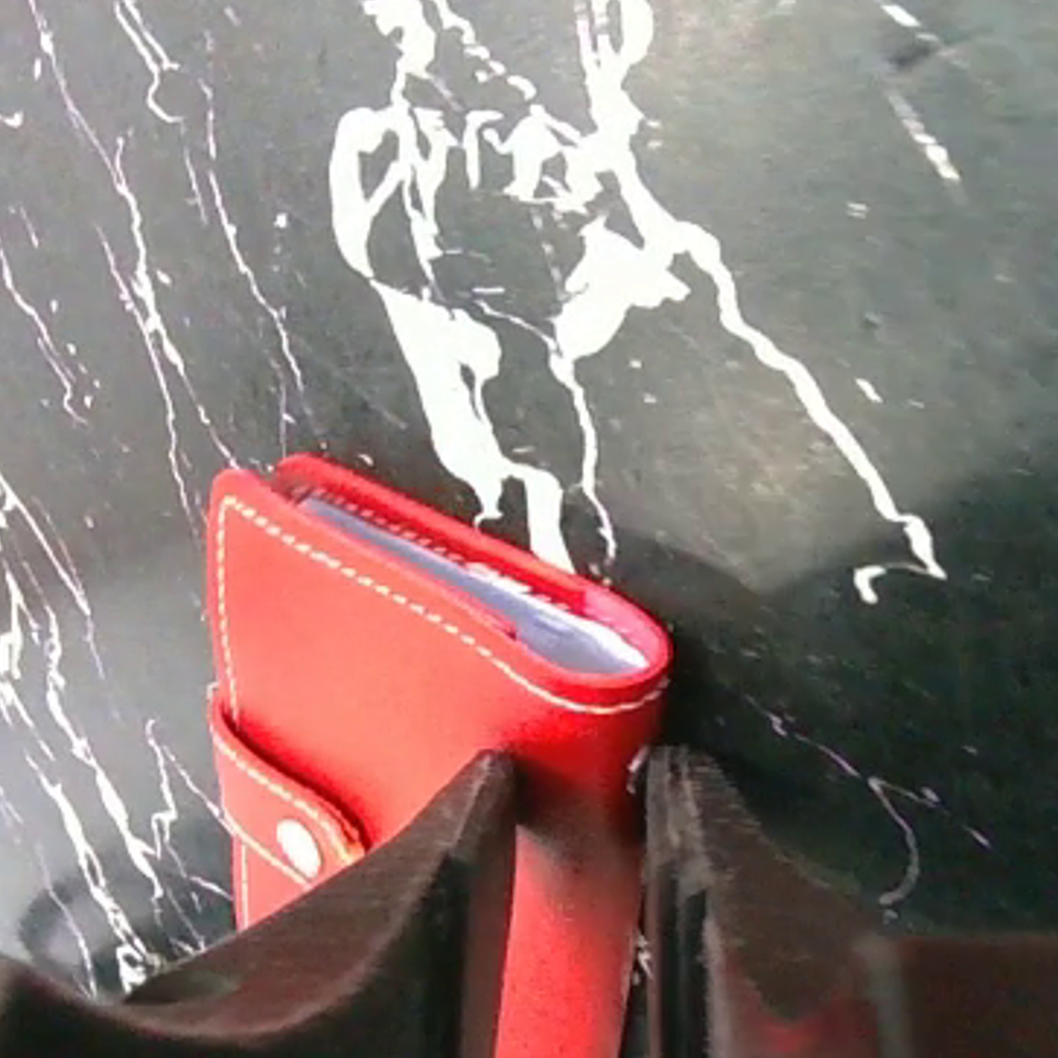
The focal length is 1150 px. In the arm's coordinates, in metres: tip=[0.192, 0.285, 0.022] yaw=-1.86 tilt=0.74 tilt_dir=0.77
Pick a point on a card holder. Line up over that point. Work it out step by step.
Card holder: pixel (394, 645)
Going straight down, the gripper lands at: (583, 772)
Offset right in the image ~ -0.025 m
Offset up in the image ~ 0.014 m
Image right, in the arm's axes = (cos(yaw), sin(yaw)) = (cos(-1.86), sin(-1.86)) = (-0.285, -0.958)
Image up, in the arm's axes = (-sin(yaw), cos(yaw)) = (0.958, -0.285)
Move = offset right * image right + offset up * image up = -0.025 * (-0.285, -0.958) + 0.014 * (0.958, -0.285) = (0.021, 0.020) m
Target = tip + move = (0.192, 0.285) + (0.021, 0.020) = (0.213, 0.305) m
Distance to move = sqrt(0.021**2 + 0.020**2) = 0.029 m
Lined up before the move (within 0.02 m)? 0.029 >= 0.02, so no
